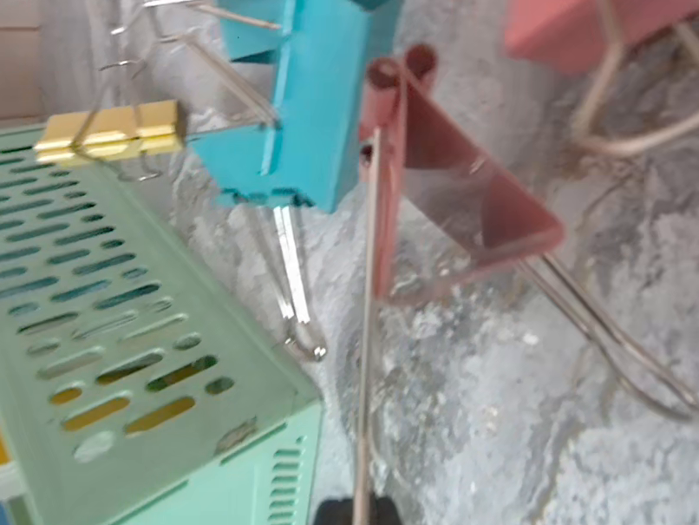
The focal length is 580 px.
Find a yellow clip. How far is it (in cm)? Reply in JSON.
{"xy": [130, 132], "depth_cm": 22.0}
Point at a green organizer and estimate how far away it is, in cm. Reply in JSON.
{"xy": [153, 407], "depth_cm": 19.1}
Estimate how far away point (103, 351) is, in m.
0.210
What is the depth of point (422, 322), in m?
0.156
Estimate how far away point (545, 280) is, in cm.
12.2
